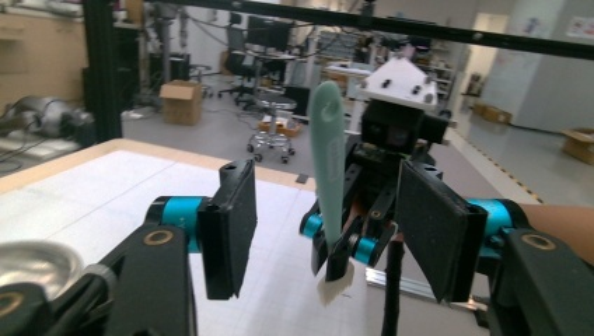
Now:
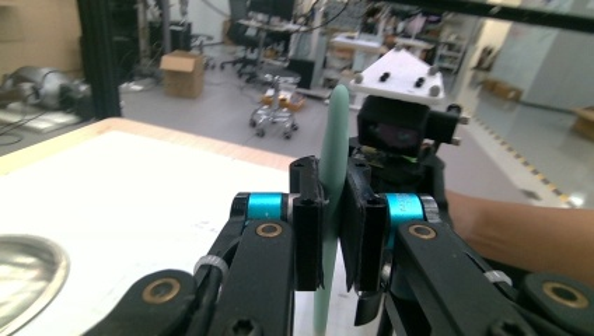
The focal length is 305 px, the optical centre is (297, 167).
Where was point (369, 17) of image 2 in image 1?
[361, 47]
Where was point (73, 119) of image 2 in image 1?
[73, 146]
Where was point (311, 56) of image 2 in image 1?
[306, 84]
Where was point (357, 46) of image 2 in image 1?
[351, 74]
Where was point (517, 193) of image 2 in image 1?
hidden
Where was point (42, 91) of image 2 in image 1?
[44, 119]
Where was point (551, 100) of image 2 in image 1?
[539, 122]
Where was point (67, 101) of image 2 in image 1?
[68, 129]
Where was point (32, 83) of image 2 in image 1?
[35, 111]
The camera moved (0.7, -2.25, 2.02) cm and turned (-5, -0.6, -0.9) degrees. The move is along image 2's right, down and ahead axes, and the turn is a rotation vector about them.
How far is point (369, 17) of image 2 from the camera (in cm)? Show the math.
Same point in image 1: (361, 47)
Lens distortion: small
Without the rotation = (361, 47) rotated by (5, 0.6, 0.9) degrees = (369, 16)
Shift in y = 16 - 17 = -1 px, too small to triangulate
Depth ≈ 368.1 cm
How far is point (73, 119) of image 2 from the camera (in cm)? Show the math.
Same point in image 1: (73, 146)
Lens distortion: small
Without the rotation = (73, 146) rotated by (5, 0.6, 0.9) degrees = (76, 116)
Shift in x = 76 - 73 = 3 px, too small to triangulate
Depth ≈ 206.2 cm
